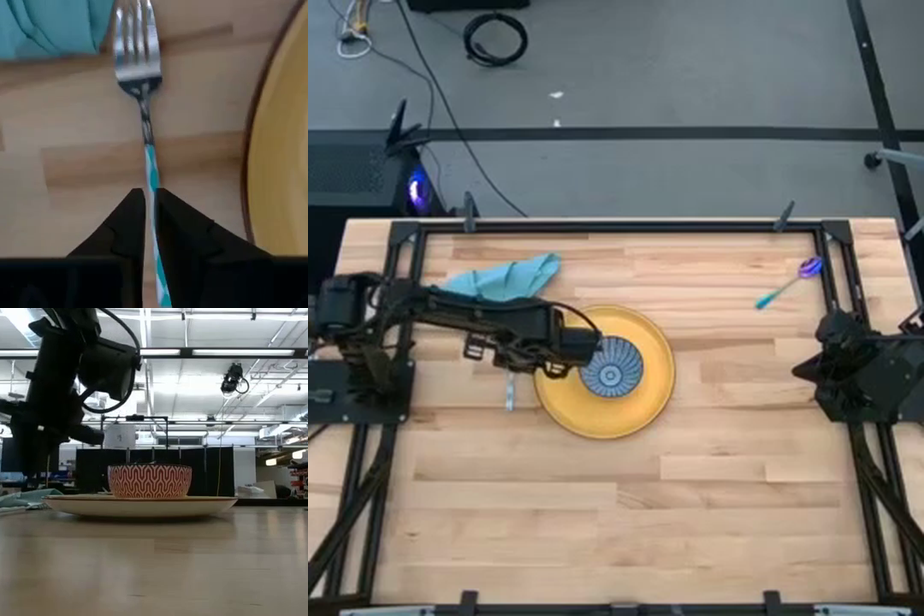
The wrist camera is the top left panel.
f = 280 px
Operator: How far forward along the gripper's pointing direction does the fork seen at x=141, y=94 sit relative to the gripper's fingertips? Use centimetres. Just the number.
Robot: 6.5
Operator: Say the move that gets the fingers lined up with the fork seen at x=141, y=94. Use centimetres.
Robot: left 0.1 and up 3.4
